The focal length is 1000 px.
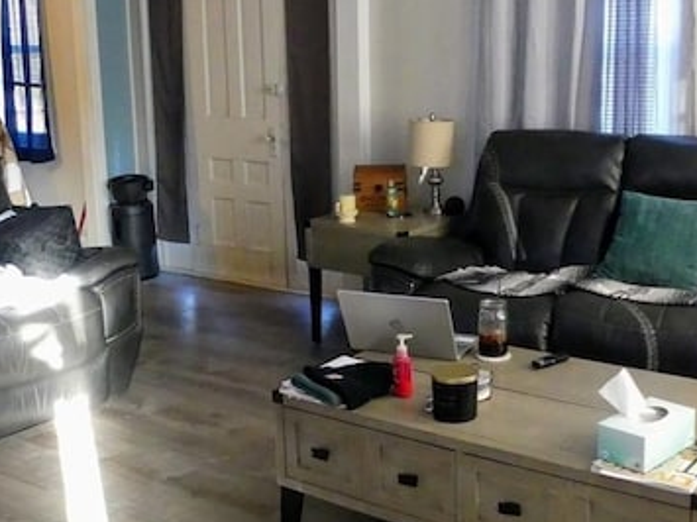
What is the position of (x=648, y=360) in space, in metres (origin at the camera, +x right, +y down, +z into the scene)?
(1.02, 0.34, 3.37)

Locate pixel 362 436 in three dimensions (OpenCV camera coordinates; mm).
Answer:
(36, 447, 2583)

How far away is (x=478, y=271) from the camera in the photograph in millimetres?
4070

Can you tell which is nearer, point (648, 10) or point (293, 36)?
point (648, 10)

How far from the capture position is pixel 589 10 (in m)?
4.31

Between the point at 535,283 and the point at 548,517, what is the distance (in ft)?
5.50

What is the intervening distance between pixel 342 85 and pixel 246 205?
1094 millimetres

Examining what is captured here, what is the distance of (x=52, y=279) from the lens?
389 centimetres

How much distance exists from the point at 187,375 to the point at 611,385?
2.56 metres

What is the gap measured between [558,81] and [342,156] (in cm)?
131

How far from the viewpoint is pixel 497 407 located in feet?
8.42

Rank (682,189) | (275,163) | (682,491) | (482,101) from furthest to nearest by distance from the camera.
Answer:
(275,163) > (482,101) > (682,189) > (682,491)

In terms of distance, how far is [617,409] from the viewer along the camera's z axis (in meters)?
2.23

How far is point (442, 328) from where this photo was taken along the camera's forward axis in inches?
112

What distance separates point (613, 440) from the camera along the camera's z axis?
85.7 inches

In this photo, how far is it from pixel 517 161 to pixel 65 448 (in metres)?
2.18

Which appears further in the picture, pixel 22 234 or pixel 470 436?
pixel 22 234

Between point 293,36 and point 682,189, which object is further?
point 293,36

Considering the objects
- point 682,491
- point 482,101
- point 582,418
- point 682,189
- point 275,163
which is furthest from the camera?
point 275,163

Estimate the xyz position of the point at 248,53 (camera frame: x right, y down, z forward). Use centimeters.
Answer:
(-57, -118, 569)

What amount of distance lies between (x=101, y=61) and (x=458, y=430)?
440 cm

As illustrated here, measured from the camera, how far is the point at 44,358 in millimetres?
3717

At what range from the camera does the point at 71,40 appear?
6.07m
